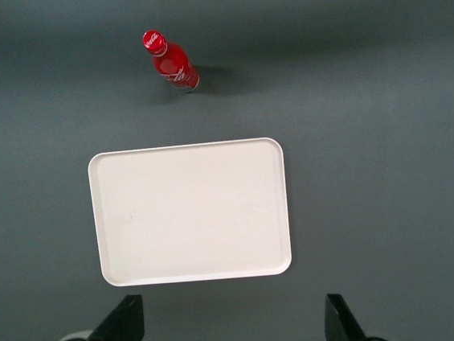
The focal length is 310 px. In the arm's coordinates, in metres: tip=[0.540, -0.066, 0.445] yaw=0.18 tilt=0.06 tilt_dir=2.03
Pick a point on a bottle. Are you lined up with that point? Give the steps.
Bottle: pixel (171, 62)
Spot straight below the gripper: (250, 204)
Gap right in the image ≈ -0.109 m
Gap up in the image ≈ 0.228 m
Image right, in the arm's axes = (cos(yaw), sin(yaw)) = (cos(0.18), sin(0.18)) = (0.984, 0.179)
Image up, in the arm's axes = (-sin(yaw), cos(yaw)) = (-0.179, 0.984)
Move = gap right × image right + gap up × image up = -0.109 × (0.984, 0.179) + 0.228 × (-0.179, 0.984) = (-0.148, 0.205) m
New position = tip + move = (0.540, -0.066) + (-0.148, 0.205) = (0.392, 0.139) m
Length of the move = √((-0.148)² + 0.205²) = 0.253 m
Lined up (within 0.02 m)? 0.253 ≥ 0.02, so no
